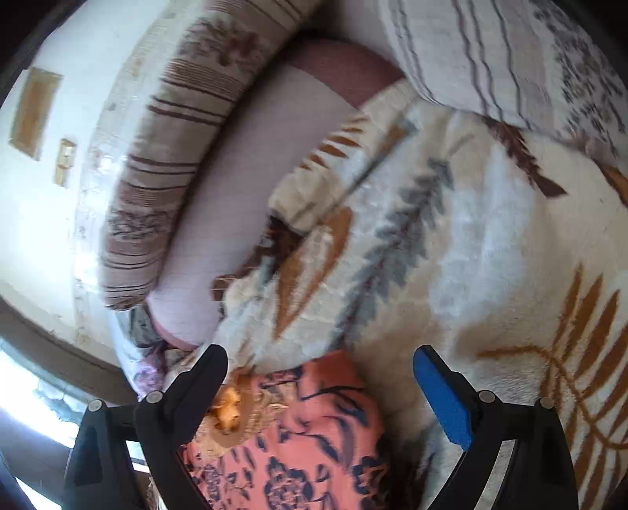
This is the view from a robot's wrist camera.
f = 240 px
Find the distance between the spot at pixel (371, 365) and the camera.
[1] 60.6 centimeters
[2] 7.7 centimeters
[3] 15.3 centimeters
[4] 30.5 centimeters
[3] 15.3 centimeters
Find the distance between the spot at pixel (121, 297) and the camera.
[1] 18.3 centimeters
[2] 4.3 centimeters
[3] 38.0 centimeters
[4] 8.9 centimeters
[3] 38.0 centimeters
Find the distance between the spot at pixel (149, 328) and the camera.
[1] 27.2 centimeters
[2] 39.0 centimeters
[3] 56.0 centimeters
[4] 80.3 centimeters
[3] 56.0 centimeters
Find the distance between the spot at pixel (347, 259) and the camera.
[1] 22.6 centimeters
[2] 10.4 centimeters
[1] 22.6 centimeters
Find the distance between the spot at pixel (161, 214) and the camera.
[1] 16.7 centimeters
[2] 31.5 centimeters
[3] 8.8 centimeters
[2] 31.5 centimeters
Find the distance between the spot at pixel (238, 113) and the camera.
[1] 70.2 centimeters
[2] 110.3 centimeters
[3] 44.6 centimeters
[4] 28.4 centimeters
[4] 28.4 centimeters
